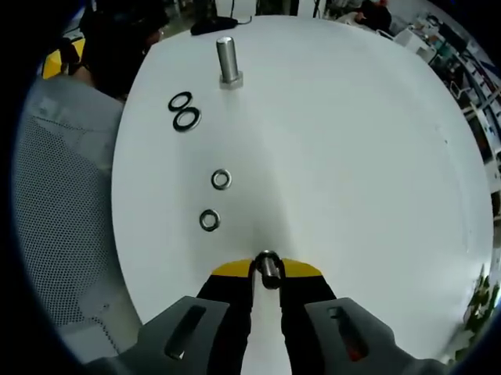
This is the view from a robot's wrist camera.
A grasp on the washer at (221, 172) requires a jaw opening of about 1.9 cm.
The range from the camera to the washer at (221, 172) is 15.2 cm.
